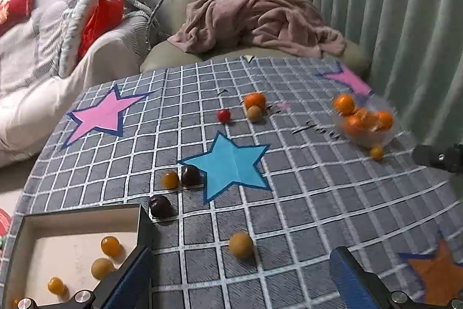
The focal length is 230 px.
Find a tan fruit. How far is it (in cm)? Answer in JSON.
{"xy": [240, 244], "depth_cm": 22.4}
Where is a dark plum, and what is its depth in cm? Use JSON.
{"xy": [159, 205], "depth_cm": 25.8}
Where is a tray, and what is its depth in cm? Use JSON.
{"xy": [146, 227], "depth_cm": 24.1}
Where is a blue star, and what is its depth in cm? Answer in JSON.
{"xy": [229, 164], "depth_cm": 32.1}
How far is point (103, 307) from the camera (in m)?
0.06
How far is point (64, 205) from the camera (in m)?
0.28
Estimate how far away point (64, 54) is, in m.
0.76
